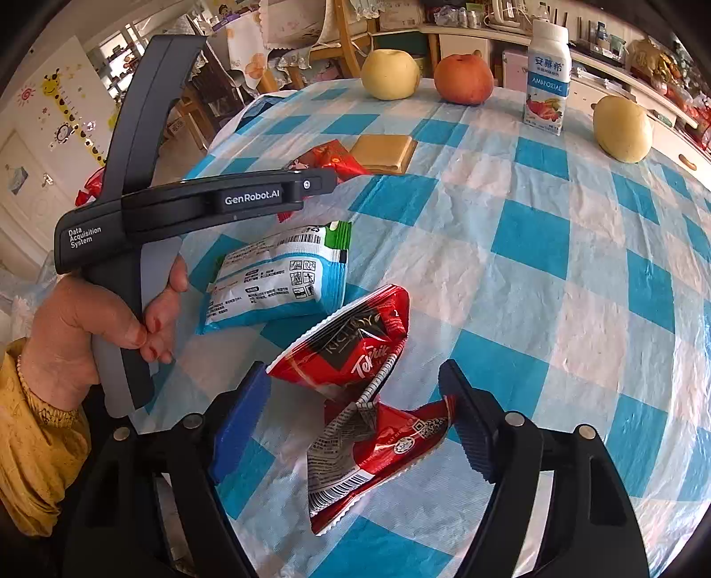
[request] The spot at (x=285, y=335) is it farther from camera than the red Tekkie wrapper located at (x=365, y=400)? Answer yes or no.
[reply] yes
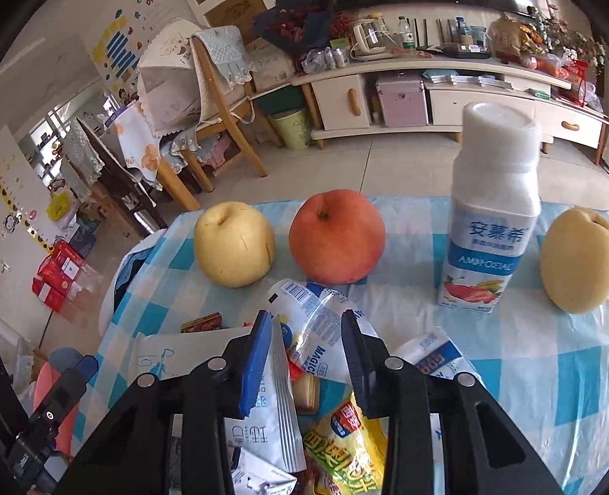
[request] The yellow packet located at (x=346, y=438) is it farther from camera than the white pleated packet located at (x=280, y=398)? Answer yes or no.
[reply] no
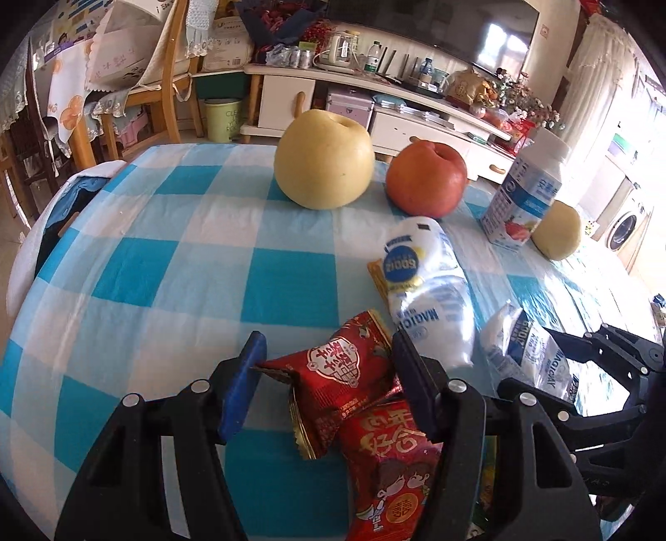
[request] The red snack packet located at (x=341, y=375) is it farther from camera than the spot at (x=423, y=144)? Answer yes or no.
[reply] no
